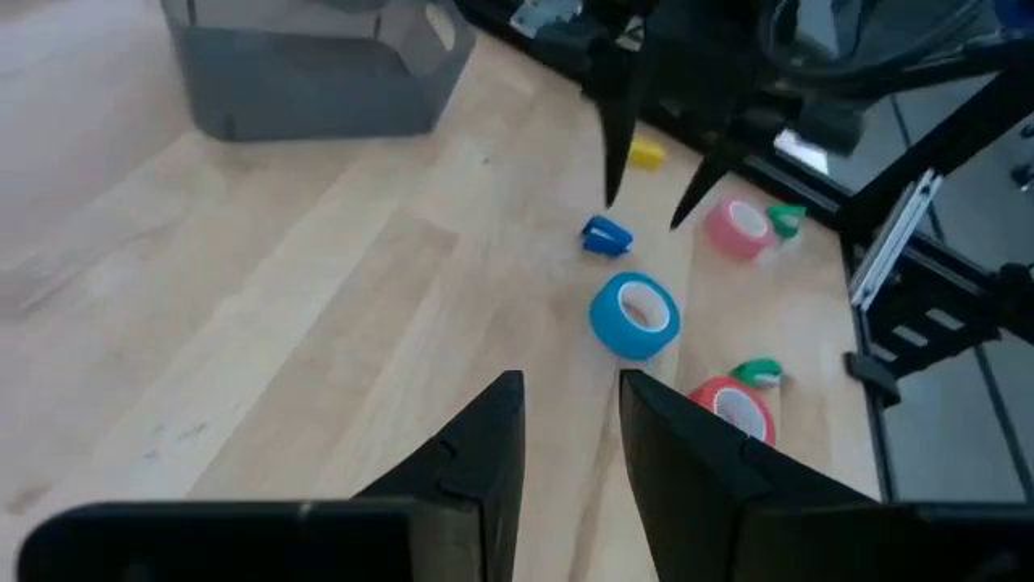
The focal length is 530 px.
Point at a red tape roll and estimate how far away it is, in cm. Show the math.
Location: (722, 395)
Edge pixels: (703, 384), (773, 425)
Size in pixels = sqrt((773 - 703)^2 + (425 - 384)^2) = 81 px
Physical size ≈ 5.5 cm
Distance from the camera = focal length * physical size / size in pixels = 530 * 5.5 / 81 = 36.0 cm
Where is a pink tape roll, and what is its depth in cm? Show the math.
Location: (737, 227)
Edge pixels: (716, 206), (760, 251)
Size in pixels = sqrt((760 - 716)^2 + (251 - 206)^2) = 63 px
Physical size ≈ 5.8 cm
Distance from the camera = focal length * physical size / size in pixels = 530 * 5.8 / 63 = 48.8 cm
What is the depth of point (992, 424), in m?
1.953
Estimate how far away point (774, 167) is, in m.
0.602
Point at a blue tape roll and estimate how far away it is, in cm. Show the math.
Location: (634, 338)
Edge pixels: (604, 287), (663, 345)
Size in pixels = sqrt((663 - 604)^2 + (345 - 287)^2) = 83 px
Physical size ≈ 5.7 cm
Distance from the camera = focal length * physical size / size in pixels = 530 * 5.7 / 83 = 36.4 cm
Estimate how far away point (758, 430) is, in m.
0.351
